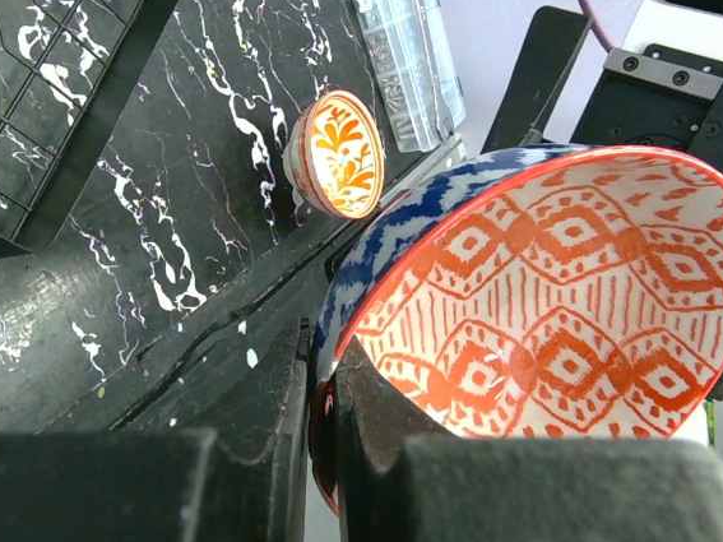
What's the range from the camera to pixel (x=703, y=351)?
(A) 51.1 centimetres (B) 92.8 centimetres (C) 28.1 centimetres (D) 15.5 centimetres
D
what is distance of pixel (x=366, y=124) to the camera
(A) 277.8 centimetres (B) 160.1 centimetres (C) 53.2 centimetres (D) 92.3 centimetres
C
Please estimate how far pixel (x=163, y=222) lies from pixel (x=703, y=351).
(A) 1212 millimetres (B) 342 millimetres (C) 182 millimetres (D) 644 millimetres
B
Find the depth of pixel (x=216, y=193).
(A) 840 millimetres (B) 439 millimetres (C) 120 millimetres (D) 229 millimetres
B
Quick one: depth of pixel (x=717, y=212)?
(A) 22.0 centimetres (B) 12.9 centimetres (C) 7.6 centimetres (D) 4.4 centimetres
B
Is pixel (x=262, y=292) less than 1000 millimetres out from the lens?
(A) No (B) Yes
B
